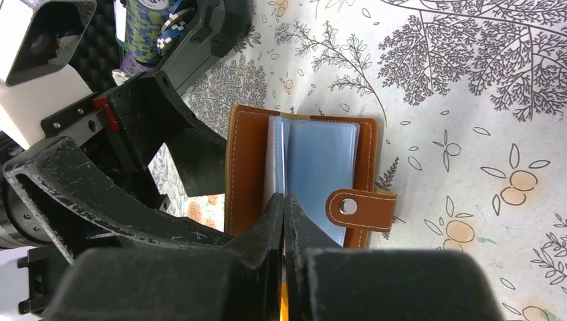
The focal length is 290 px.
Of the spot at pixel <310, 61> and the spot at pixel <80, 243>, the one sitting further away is the spot at pixel <310, 61>.
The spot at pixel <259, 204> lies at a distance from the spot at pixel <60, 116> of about 4.4 in.
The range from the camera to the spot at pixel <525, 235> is 5.0 in.
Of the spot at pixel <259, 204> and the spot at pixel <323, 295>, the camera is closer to the spot at pixel <323, 295>.
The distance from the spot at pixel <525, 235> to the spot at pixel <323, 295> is 5.5 in.
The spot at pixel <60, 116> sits 5.5 in from the camera.
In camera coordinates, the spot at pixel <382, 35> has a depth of 6.8 in.
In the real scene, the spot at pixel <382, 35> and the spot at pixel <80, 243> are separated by 7.3 in, point to point.
